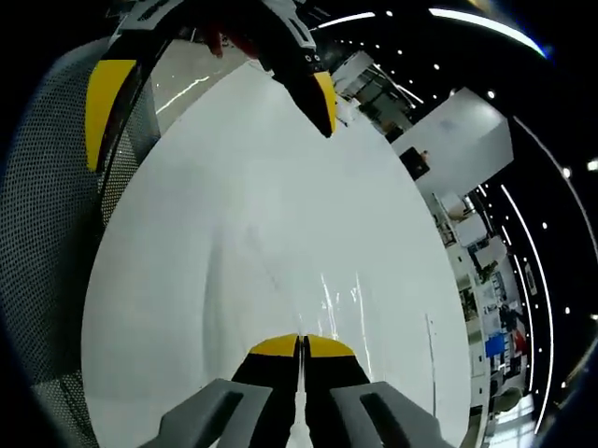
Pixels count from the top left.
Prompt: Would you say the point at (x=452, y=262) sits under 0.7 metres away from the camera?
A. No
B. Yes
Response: A

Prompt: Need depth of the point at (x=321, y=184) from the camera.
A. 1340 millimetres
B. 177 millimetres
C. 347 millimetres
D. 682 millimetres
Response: C

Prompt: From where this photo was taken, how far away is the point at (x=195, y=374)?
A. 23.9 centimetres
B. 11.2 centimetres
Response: B

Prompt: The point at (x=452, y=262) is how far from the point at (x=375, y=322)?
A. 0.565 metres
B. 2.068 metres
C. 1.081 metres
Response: B

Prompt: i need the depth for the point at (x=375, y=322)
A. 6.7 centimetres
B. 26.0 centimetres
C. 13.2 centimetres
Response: B

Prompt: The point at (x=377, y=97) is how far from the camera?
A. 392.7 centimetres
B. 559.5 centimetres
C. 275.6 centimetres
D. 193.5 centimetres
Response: A

